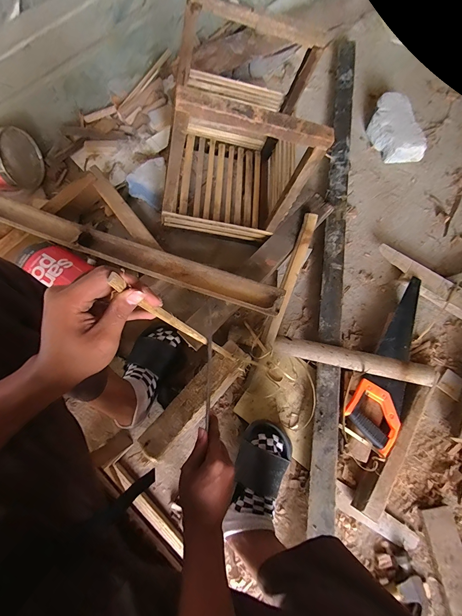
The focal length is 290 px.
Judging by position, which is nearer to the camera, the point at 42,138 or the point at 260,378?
the point at 260,378

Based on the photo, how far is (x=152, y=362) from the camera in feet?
2.311

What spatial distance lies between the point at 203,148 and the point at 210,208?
196 millimetres

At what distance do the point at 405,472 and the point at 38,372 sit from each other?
0.795m

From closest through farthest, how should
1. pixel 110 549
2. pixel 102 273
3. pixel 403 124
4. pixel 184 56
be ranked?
1. pixel 102 273
2. pixel 110 549
3. pixel 184 56
4. pixel 403 124

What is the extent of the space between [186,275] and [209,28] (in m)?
0.914

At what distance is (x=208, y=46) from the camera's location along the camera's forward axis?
3.141 ft

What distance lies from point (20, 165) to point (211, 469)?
94.1 cm

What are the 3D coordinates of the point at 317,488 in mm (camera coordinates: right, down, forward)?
(184, 387, 621)

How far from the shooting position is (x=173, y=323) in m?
0.368

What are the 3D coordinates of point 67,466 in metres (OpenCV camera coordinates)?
(-0.235, 0.228, 0.417)

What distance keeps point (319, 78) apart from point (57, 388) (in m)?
1.193

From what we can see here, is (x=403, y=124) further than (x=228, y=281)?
Yes

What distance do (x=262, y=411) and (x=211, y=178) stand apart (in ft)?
2.116

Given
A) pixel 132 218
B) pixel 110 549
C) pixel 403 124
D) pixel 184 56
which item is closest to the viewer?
pixel 110 549

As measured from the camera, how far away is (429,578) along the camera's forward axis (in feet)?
2.065

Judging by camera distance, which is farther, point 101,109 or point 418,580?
point 101,109

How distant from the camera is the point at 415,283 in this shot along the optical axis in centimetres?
74.4

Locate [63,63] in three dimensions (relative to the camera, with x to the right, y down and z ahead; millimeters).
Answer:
(-488, -712, 845)

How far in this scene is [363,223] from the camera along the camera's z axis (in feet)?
2.793

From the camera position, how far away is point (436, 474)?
0.677 metres

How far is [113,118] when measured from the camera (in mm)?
911

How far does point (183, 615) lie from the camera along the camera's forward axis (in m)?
0.319
